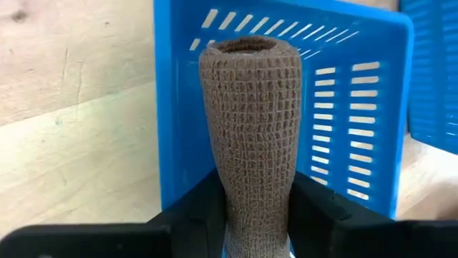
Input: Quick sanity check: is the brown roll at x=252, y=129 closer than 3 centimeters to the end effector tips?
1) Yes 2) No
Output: 2) No
